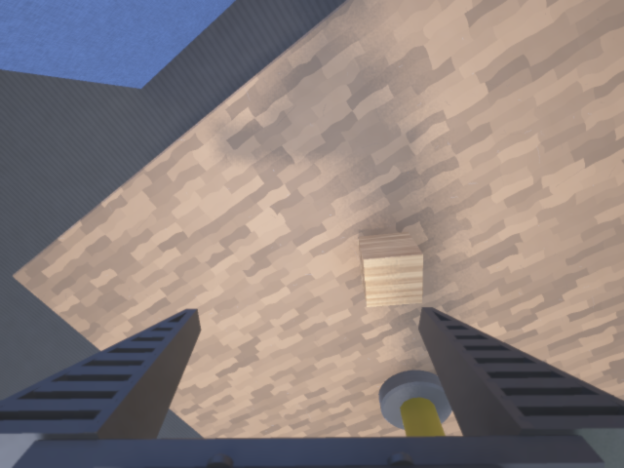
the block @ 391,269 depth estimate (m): 0.246
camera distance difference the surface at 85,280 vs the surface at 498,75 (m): 0.102
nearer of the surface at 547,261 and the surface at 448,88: surface at 448,88
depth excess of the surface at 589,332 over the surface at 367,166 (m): 0.059
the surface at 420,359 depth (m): 0.349
